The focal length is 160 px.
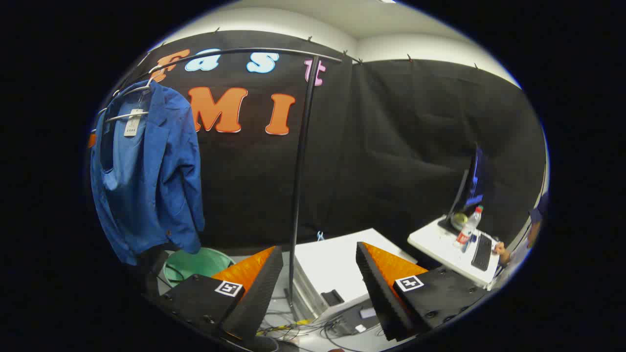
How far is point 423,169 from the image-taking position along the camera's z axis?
0.919m

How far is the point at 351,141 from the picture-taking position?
128.1 cm

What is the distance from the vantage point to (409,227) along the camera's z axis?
101.9 cm

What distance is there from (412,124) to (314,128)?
0.766m

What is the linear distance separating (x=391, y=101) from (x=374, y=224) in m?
1.211

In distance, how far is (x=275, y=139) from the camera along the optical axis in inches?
38.31

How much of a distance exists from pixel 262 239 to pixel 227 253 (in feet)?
1.211

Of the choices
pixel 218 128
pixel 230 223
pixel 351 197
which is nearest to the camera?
pixel 218 128

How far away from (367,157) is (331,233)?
891mm

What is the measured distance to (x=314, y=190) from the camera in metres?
1.229

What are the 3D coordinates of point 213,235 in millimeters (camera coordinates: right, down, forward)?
(-774, 487, 952)

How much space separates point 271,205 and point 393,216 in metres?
0.972

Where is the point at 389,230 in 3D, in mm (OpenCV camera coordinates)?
(637, 488, 1166)

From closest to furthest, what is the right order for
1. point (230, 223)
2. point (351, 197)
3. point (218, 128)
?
point (218, 128), point (230, 223), point (351, 197)

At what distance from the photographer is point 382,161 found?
45.93 inches

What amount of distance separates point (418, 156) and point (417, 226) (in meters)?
0.601

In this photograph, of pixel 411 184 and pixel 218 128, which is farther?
pixel 411 184

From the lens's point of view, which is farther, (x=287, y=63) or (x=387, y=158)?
(x=387, y=158)

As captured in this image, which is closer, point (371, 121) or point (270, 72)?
point (270, 72)

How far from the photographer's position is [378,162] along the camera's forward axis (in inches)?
46.82

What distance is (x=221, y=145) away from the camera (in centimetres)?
80.2

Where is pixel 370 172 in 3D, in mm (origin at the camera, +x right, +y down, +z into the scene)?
(470, -72, 1252)

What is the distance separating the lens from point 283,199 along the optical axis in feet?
3.753
